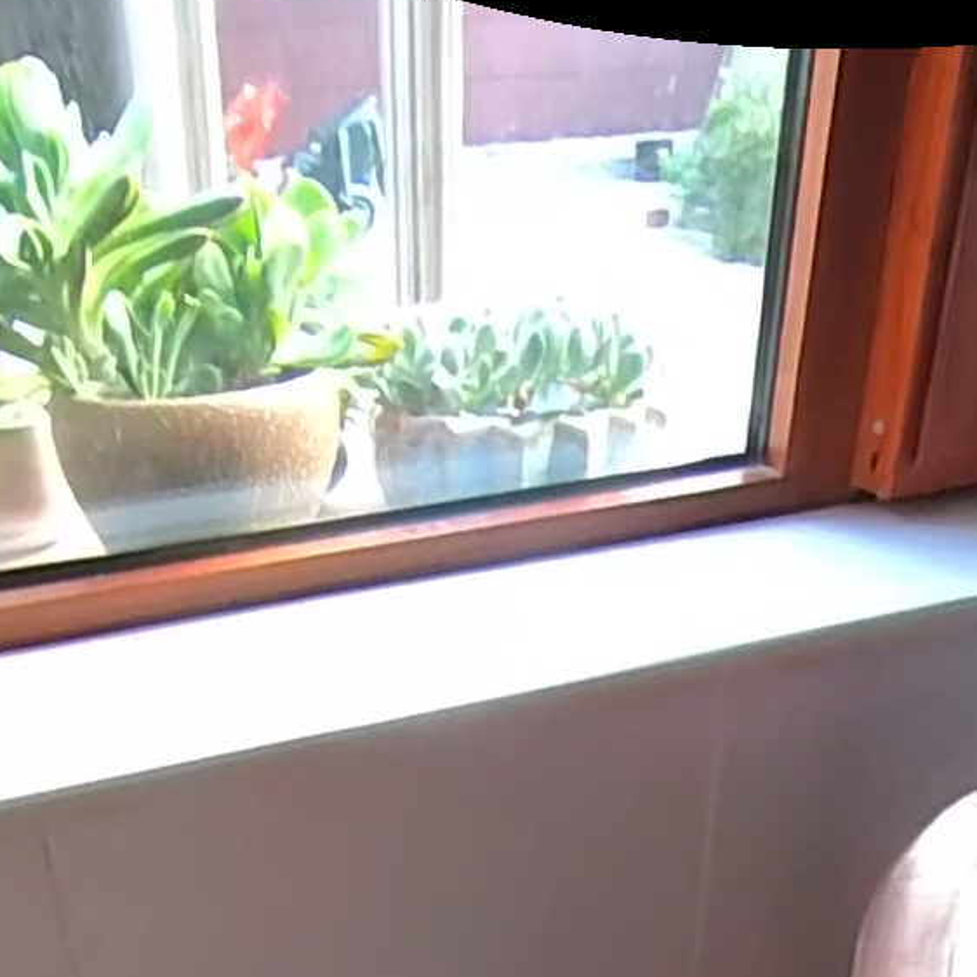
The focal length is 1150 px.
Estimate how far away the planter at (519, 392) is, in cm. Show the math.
Edge pixels: (373, 419), (647, 380)
Actual size ≈ 19.9 cm
Size in pixels = √((647 − 373)² + (419 − 380)²) = 277 px
Depth = focal length × actual size / size in pixels = 1150 × 19.9 / 277 = 82.6 cm
